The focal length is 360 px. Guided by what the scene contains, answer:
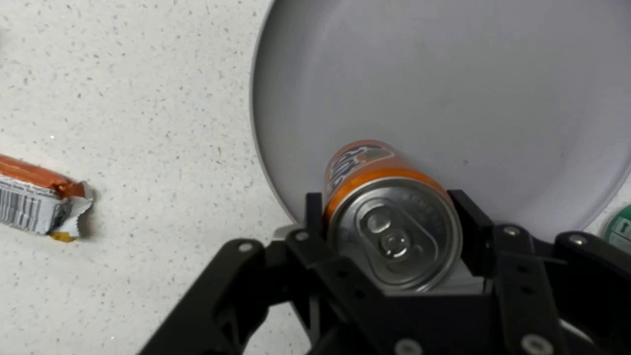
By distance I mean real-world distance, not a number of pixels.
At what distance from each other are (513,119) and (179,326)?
0.246 metres

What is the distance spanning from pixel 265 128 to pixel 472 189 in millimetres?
153

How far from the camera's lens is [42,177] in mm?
235

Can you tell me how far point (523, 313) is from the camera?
8.0 centimetres

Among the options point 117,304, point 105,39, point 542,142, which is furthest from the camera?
point 117,304

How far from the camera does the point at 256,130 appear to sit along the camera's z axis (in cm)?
24.1

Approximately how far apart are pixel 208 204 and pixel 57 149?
0.349 feet

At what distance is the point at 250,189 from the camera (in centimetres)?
25.7

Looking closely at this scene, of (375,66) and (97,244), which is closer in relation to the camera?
(375,66)

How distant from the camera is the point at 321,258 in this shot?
0.353ft

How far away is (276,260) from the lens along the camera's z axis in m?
0.119

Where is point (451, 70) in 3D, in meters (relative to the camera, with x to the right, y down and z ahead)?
(0.088, -0.071, 0.239)

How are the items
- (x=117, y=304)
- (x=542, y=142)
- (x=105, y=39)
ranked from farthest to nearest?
(x=117, y=304), (x=542, y=142), (x=105, y=39)

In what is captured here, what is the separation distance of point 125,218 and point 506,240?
24.5 cm

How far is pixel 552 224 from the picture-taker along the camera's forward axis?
265 millimetres

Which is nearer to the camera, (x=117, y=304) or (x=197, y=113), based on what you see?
(x=197, y=113)

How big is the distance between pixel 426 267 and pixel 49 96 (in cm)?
25.4

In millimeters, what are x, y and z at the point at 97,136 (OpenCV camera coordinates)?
(-149, -28, 244)

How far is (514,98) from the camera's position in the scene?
0.245m

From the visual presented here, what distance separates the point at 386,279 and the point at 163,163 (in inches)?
6.95

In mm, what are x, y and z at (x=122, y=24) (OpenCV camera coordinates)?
(-122, -96, 227)

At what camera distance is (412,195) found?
0.143 m
